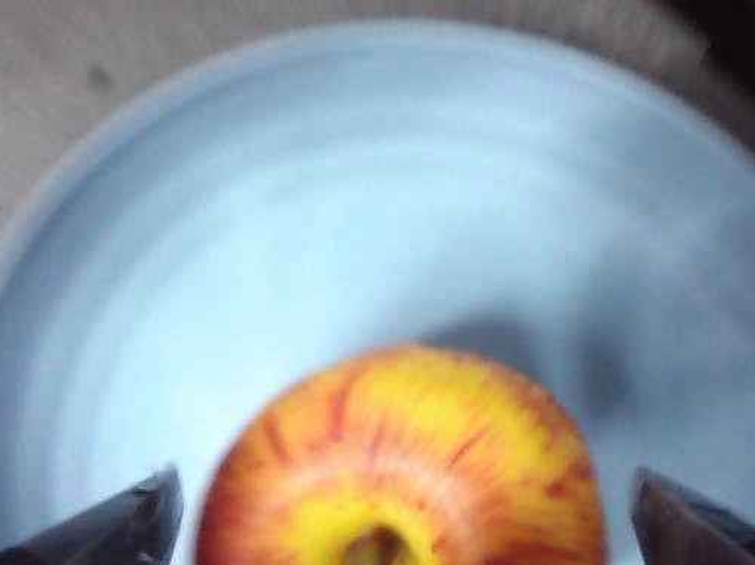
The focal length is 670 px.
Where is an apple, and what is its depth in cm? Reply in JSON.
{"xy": [402, 511], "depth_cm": 9.0}
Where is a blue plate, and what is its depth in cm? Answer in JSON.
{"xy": [332, 193], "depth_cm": 15.3}
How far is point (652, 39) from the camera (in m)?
0.142
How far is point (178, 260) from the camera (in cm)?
15.2
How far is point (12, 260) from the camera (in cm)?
13.5
